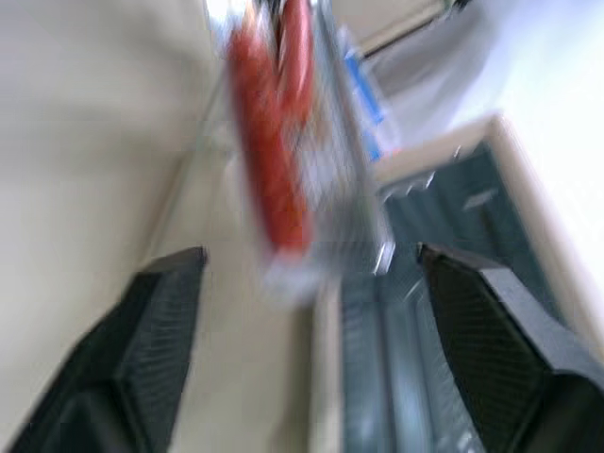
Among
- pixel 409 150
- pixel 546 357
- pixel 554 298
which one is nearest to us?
pixel 546 357

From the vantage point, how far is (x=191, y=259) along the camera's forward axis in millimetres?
90

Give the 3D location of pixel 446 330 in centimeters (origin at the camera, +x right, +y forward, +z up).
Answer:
(3.4, 8.5, -2.4)

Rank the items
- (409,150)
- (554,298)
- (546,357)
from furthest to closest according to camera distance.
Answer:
(409,150), (554,298), (546,357)

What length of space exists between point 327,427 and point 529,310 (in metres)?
0.208

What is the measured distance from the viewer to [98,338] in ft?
0.207

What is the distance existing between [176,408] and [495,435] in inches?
2.43

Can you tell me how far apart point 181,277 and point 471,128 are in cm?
29.0

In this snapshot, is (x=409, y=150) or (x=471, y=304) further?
(x=409, y=150)

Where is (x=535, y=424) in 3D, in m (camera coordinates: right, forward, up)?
(0.039, 0.060, -0.033)

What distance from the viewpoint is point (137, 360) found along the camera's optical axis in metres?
0.060

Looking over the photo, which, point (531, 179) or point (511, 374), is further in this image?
point (531, 179)

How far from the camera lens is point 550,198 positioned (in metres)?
0.225

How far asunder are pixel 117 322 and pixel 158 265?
0.83 inches

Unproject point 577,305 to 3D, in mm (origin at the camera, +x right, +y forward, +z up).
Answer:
(148, 195, -42)

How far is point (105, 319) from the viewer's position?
0.218 ft

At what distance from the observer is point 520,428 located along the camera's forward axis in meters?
0.063

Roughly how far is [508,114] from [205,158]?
9.15 inches

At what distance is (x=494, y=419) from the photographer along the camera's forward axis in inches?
2.66

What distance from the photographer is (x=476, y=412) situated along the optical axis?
73 mm

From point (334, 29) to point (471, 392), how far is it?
0.207 m

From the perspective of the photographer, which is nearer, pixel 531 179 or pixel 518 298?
pixel 518 298

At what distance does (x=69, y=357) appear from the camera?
0.062 meters
